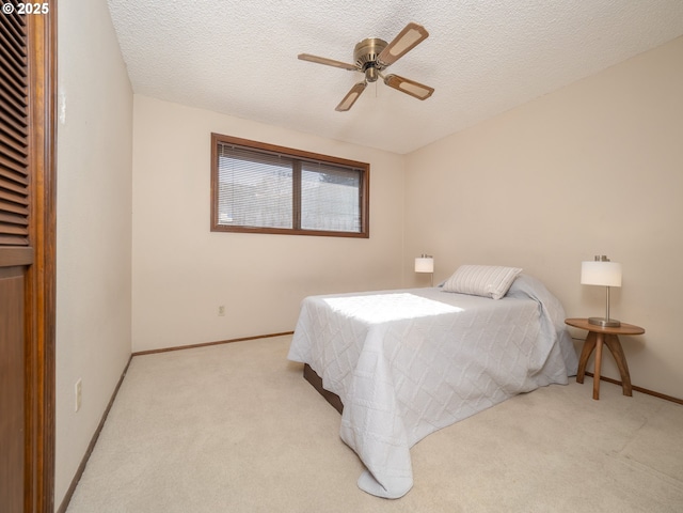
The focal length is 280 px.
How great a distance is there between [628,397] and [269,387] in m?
2.58

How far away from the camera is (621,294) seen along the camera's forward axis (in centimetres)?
222

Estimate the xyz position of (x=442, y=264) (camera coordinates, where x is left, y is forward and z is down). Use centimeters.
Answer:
(-133, 373, 11)

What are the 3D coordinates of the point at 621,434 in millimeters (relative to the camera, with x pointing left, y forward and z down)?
(-1553, 1568, 985)

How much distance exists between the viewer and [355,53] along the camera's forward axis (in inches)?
77.0

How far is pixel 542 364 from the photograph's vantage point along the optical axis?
2.08 meters

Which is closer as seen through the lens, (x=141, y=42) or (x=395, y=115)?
(x=141, y=42)

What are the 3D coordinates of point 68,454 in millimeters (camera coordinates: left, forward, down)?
(1089, 1130, 791)

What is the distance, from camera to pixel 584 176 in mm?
2432

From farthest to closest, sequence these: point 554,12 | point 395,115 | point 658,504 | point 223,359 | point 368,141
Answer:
1. point 368,141
2. point 395,115
3. point 223,359
4. point 554,12
5. point 658,504

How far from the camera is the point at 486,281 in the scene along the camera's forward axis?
99.0 inches

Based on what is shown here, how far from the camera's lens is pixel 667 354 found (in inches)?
79.0

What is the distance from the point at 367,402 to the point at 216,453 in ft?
2.59

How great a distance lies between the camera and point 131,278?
106 inches

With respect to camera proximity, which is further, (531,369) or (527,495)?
(531,369)

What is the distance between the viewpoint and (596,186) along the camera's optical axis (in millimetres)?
2361

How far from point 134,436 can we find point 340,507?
1176 mm

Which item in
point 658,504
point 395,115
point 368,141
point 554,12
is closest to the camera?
point 658,504

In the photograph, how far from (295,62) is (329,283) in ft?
8.01

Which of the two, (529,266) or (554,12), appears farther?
(529,266)

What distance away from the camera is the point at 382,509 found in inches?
43.0

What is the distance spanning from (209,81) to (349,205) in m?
2.15

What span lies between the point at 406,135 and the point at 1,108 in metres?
3.58
